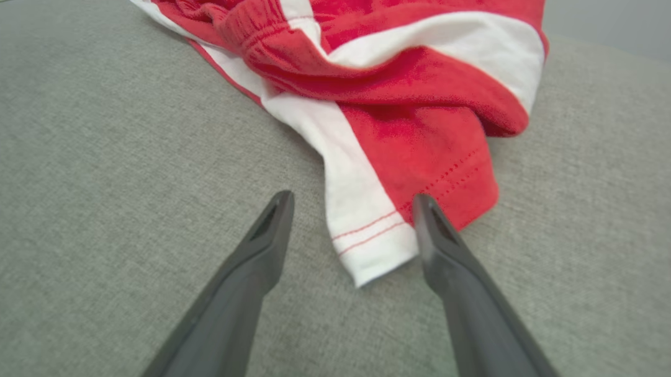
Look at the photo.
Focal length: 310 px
The picture puts the spot at pixel (279, 270) at a depth of 9 centimetres.
The picture puts the spot at pixel (480, 43) at a depth of 11 centimetres.
From the camera, the spot at pixel (59, 274) is more distant than the spot at pixel (491, 323) by 5 centimetres.
The spot at pixel (315, 130) is more remote from the camera than the spot at pixel (355, 358) by 3 centimetres.
In this image, the depth of the spot at pixel (534, 242) is roughly 11 centimetres.
